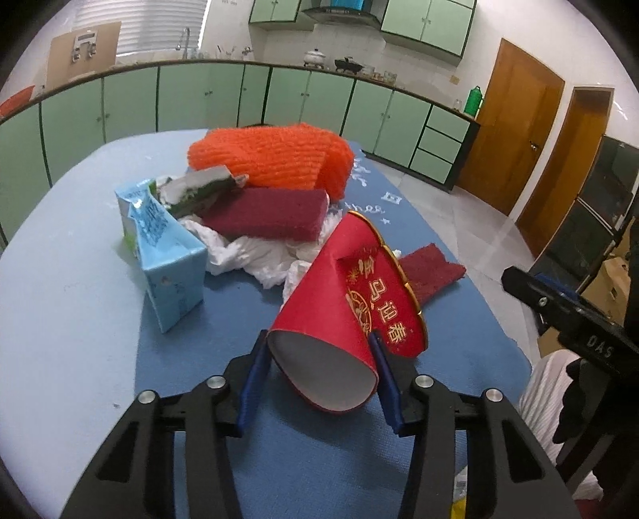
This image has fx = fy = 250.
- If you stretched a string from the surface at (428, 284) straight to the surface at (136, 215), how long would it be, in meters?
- roughly 0.217 meters
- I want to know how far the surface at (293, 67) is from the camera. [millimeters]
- roughly 1793 millimeters
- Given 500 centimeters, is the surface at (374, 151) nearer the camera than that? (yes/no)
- yes
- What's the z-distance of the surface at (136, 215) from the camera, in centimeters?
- roughly 12.2 centimeters
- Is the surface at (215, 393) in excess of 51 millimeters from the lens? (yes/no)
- yes
